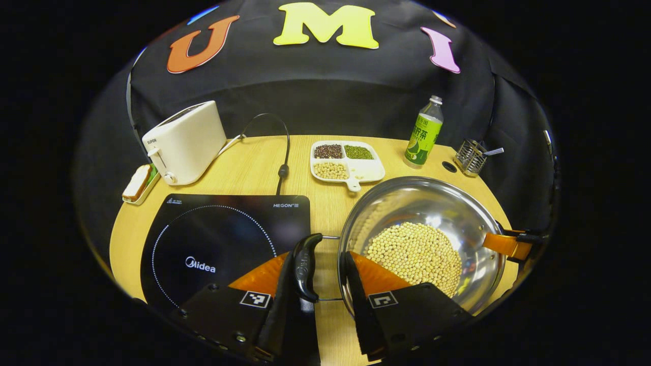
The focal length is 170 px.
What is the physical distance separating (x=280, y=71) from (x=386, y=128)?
0.42 metres

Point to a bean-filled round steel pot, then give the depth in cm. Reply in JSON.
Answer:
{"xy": [447, 214], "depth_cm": 19.9}

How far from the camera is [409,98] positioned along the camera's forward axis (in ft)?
1.40

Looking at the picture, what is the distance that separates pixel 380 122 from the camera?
509 mm

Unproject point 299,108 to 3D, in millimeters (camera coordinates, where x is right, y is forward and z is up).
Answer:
(-74, 458, 277)

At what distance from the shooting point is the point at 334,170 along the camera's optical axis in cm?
30.2

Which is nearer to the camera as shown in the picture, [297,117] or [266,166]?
[266,166]

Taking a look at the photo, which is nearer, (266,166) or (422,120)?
(422,120)

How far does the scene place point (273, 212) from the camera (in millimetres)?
193

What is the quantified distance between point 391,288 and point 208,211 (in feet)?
0.75

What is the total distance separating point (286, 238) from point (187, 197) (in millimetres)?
185

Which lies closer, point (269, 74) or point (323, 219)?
point (323, 219)

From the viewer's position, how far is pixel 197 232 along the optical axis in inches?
5.99

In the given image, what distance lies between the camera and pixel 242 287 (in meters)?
0.07

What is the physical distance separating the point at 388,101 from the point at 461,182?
0.37 metres

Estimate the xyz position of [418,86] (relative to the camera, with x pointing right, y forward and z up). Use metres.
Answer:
(0.325, 0.381, 0.386)

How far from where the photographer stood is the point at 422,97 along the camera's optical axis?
15.97 inches

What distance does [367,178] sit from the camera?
28.8cm
